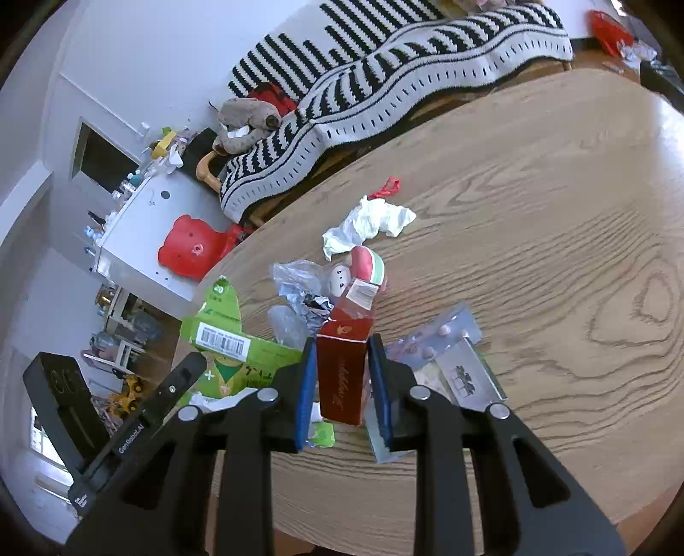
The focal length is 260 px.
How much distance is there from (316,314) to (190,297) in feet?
4.301

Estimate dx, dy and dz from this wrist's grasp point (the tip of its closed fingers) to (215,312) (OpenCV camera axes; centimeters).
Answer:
(-9.1, -1.3, 3.9)

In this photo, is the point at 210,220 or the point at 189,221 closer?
the point at 189,221

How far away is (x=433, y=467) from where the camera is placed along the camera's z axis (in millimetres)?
48

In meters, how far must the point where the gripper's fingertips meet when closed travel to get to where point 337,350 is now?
0.015

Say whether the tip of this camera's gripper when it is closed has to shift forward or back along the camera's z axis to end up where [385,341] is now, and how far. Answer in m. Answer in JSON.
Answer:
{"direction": "forward", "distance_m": 0.102}

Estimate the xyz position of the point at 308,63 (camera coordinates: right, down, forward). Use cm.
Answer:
(-17.4, -108.7, 97.7)

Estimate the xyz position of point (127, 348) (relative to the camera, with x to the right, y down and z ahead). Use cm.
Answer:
(-308.9, 98.3, 269.7)

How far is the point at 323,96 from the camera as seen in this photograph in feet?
2.647

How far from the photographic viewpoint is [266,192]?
102.6cm

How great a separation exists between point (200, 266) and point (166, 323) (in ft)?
6.795

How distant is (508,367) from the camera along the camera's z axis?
15.3cm

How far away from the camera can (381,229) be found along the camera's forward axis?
0.299m

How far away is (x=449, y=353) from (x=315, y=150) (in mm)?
880

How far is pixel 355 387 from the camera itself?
0.395 feet

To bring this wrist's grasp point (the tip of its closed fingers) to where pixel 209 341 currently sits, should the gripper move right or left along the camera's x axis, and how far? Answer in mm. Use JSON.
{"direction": "left", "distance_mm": 94}

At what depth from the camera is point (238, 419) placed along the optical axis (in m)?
0.065

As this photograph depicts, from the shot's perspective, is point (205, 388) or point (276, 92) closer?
point (205, 388)

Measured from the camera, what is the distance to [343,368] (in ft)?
0.385

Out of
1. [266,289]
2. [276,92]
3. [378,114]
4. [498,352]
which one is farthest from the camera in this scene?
[276,92]

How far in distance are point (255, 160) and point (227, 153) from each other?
0.317 meters

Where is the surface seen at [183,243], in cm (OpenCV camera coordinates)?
(-86.5, -19.6, 121.6)

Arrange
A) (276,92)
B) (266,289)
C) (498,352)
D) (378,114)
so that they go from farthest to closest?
(276,92) > (378,114) > (266,289) > (498,352)

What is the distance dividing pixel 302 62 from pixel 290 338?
1.380m

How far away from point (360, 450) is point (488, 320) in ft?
0.493

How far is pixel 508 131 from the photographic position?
0.246 meters
